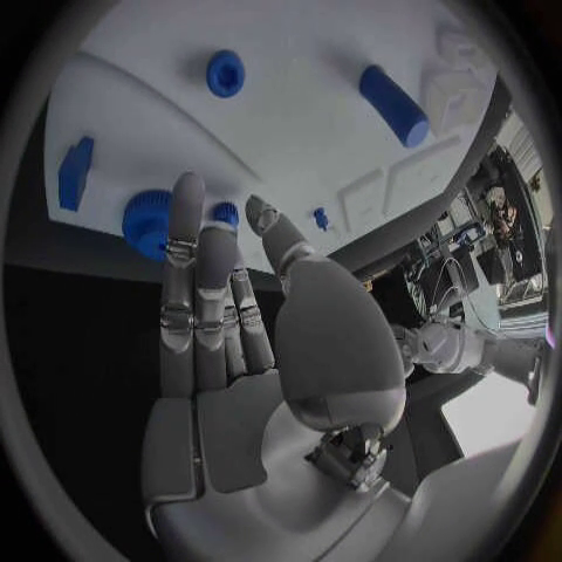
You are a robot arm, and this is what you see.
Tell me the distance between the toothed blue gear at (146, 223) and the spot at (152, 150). 1.7 inches.
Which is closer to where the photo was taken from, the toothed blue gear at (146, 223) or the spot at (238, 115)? The spot at (238, 115).
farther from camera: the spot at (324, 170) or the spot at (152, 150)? The spot at (324, 170).
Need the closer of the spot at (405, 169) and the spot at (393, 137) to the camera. The spot at (393, 137).
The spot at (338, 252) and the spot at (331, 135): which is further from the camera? The spot at (338, 252).
